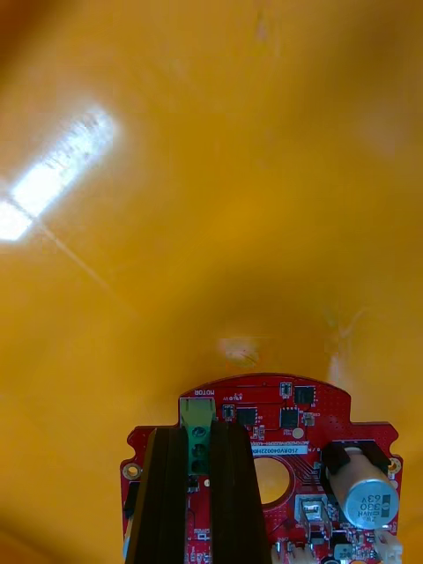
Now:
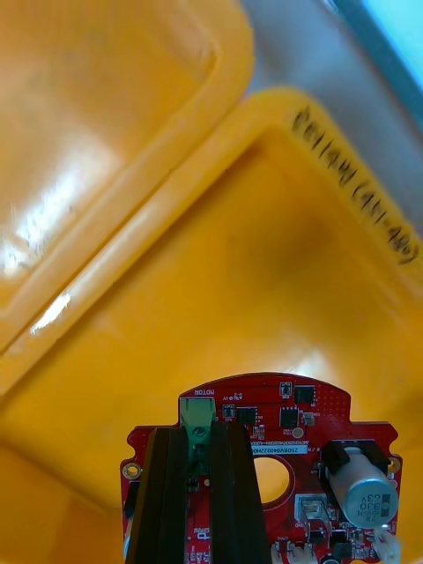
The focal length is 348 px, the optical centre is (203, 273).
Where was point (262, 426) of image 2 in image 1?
moved
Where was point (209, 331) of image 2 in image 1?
[203, 194]
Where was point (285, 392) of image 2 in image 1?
moved
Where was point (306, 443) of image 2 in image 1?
moved
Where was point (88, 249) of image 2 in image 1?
out of view
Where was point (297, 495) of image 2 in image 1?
moved
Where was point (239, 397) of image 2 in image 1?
moved
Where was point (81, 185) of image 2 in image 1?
out of view
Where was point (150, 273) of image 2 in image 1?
[68, 26]
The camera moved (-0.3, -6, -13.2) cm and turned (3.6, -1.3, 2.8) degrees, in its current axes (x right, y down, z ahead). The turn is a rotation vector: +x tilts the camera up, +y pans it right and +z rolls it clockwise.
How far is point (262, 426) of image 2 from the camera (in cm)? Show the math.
In image 1: it moved, so can't triangulate
Depth by eye ≈ 12.1 cm
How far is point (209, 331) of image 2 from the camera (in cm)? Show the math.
In image 1: (203, 194)
Lens distortion: small
Corrected for the turn = (203, 194) rotated by (-3.6, 1.3, -2.8) degrees = (208, 217)
Shift in y = 217 - 331 = -114 px
Pixels from centre = 217 - 273 = -56 px
Depth = (focal length * move down - pixels from centre * move ahead) / shift = (348 * (-6) - (-56) * (-13.2)) / (-114) = (-2088 - 739.2) / (-114) = -2827.2 / (-114) = 24.8 cm
